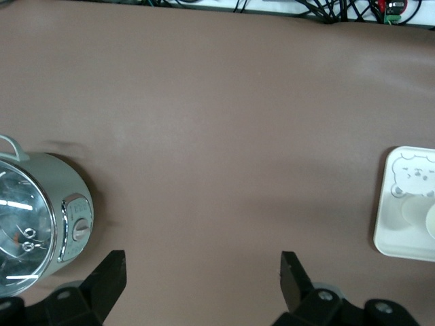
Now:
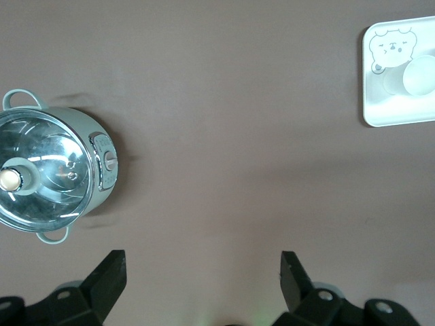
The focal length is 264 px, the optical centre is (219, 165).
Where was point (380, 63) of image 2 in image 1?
[402, 187]
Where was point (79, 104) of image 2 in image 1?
[69, 154]
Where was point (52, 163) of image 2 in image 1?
[18, 211]
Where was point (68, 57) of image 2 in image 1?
[73, 104]
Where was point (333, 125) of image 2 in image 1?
[338, 241]
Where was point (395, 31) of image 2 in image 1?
[423, 158]
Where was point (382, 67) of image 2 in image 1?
[402, 191]
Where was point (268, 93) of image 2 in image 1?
[274, 190]
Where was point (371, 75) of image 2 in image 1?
[389, 197]
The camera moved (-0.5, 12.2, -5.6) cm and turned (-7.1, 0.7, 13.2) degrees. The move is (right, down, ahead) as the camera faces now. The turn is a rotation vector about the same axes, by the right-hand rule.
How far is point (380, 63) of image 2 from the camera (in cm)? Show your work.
Same point in image 1: (402, 187)
Lens distortion: small
With the camera's turn undone = (402, 187) rotated by (7.1, -0.7, -13.2) degrees = (395, 113)
Disparity in y = 113 - 63 = 50 px
Pixels from centre = 113 - 165 = -52 px
Depth = (focal length · move down - pixels from centre · move ahead) / disparity = (264 · 12.2 - (-52) · (-5.6)) / 50 = (3220.8 - 291.2) / 50 = 2929.6 / 50 = 58.6 cm
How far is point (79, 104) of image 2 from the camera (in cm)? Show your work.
Same point in image 1: (69, 154)
Lens distortion: small
With the camera's turn undone = (69, 154) rotated by (7.1, -0.7, -13.2) degrees = (62, 157)
Disparity in y = 157 - 104 = 53 px
Pixels from centre = 157 - 165 = -8 px
Depth = (focal length · move down - pixels from centre · move ahead) / disparity = (264 · 12.2 - (-8) · (-5.6)) / 53 = (3220.8 - 44.8) / 53 = 3176 / 53 = 59.9 cm
